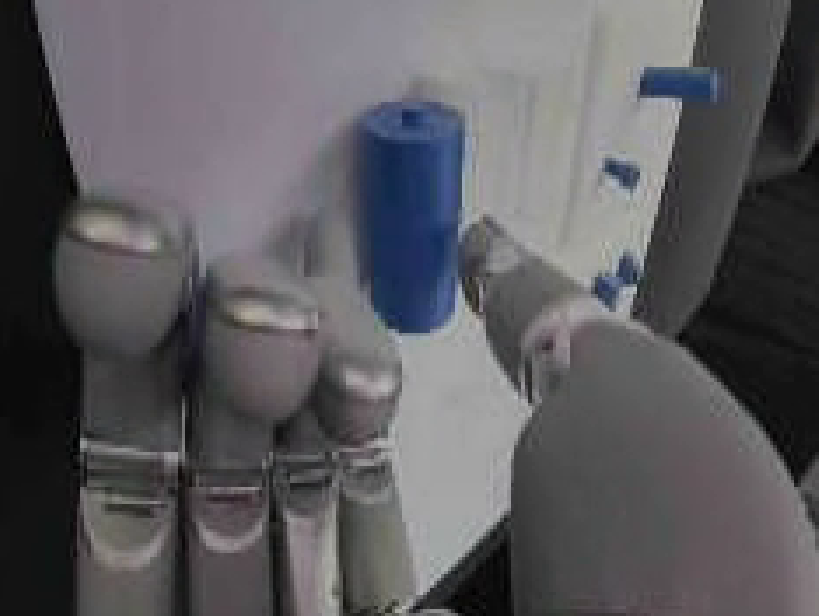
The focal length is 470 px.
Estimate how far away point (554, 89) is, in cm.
19.4
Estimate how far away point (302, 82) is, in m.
0.12
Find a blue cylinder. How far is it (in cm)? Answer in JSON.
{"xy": [411, 152], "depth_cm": 12.4}
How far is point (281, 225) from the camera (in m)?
0.14
